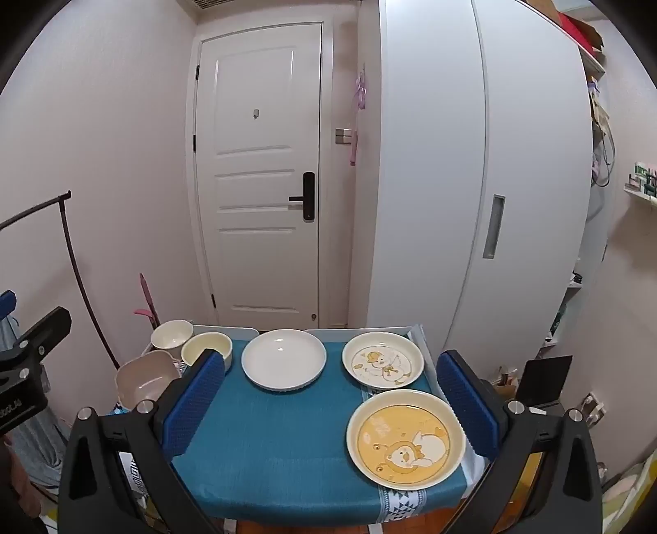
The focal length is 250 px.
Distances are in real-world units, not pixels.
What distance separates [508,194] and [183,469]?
961 millimetres

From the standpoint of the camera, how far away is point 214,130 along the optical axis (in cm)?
107.3

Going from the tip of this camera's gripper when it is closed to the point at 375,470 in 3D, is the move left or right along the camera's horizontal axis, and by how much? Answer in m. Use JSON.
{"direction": "right", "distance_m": 0.068}

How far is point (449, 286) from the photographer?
2.236 ft

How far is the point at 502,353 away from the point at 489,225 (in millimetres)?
554

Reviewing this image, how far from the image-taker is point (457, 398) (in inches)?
3.24

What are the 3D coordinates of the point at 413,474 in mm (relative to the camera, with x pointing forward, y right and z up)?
(266, 123, -282)

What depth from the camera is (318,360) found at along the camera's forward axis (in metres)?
0.486

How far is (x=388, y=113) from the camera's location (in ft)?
1.608

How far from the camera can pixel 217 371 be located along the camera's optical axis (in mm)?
97

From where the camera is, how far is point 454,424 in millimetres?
325

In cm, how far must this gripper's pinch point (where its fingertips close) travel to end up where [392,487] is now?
27.9

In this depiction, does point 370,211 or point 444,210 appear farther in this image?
point 370,211

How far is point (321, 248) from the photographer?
1379 millimetres

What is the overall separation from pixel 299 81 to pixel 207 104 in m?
0.506

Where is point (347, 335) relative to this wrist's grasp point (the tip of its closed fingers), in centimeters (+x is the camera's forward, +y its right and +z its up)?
(41.4, 4.2, -9.0)

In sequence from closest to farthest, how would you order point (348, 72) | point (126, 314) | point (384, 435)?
point (384, 435) → point (126, 314) → point (348, 72)

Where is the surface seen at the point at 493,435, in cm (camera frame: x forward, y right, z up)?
(5.4, 5.2, -4.9)

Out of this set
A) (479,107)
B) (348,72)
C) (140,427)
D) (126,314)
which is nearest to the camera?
(140,427)

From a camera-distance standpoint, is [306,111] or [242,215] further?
[242,215]

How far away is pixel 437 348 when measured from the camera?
0.782 m

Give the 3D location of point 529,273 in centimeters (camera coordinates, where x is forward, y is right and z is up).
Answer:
(65.7, 68.6, 1.7)

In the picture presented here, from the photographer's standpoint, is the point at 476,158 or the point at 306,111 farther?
the point at 306,111

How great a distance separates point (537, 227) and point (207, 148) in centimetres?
152.2

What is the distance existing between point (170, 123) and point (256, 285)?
1.069 meters

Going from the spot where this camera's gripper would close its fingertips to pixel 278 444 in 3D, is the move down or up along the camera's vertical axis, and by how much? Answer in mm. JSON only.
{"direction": "down", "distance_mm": 222}

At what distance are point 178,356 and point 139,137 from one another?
0.940 metres
